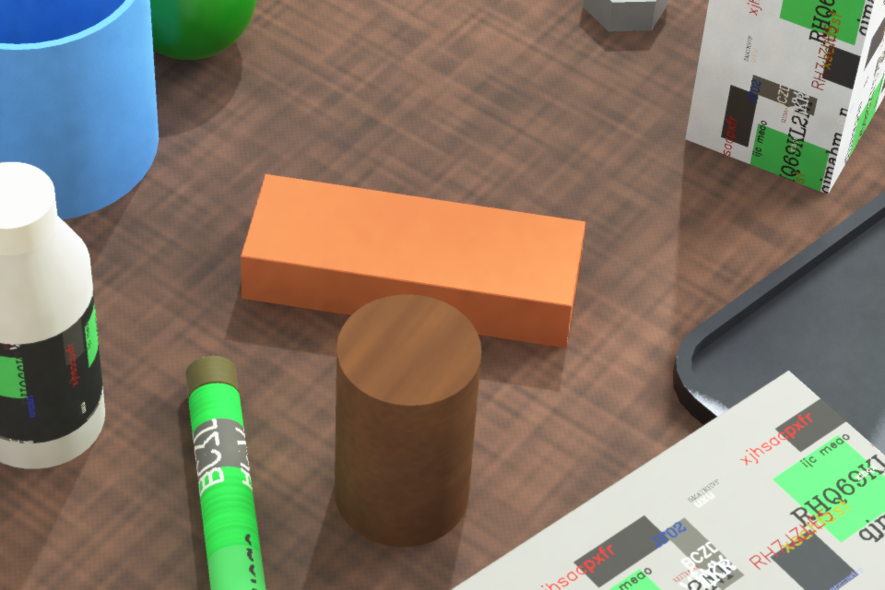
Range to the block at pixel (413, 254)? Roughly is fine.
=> Close to 896 mm.
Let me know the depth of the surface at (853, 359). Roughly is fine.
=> About 900 mm from the camera.
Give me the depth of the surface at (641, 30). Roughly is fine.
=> Depth: 1020 mm.
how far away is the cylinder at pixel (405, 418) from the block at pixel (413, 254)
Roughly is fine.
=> About 126 mm apart.
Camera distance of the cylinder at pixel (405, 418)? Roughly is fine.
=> The cylinder at pixel (405, 418) sits about 783 mm away.
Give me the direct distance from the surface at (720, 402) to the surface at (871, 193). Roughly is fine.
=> Approximately 139 mm.
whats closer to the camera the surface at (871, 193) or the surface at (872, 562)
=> Going with the surface at (872, 562).
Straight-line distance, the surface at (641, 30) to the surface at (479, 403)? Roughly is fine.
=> Somewhere around 218 mm.
